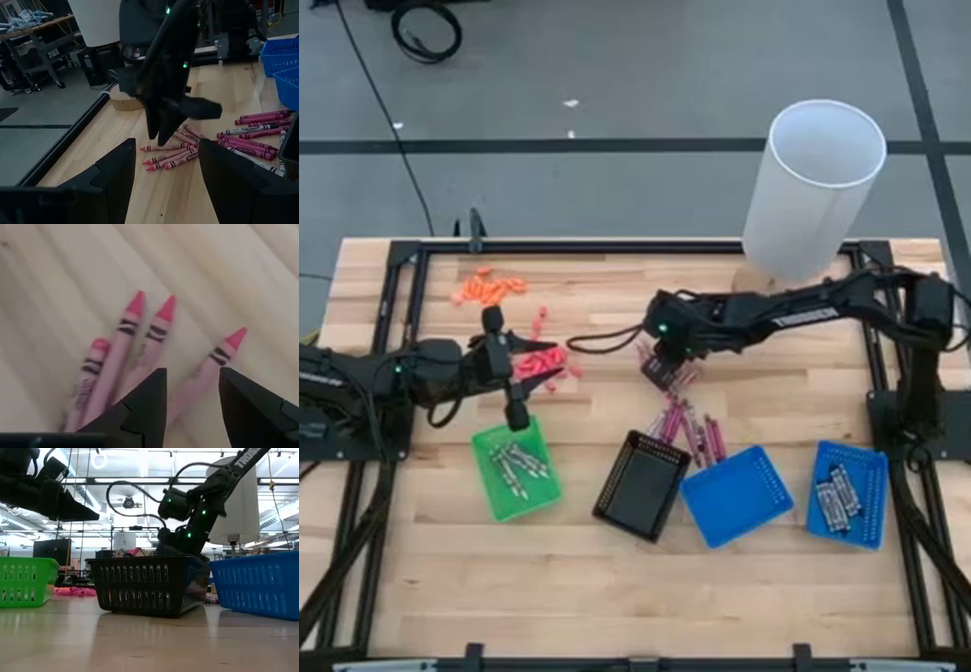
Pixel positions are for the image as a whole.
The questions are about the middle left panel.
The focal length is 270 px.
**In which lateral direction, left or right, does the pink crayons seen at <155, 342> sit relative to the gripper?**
left

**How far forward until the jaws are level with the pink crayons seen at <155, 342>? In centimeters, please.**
2.7 centimetres

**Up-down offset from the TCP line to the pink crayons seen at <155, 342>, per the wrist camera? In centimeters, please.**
up 0.4 centimetres

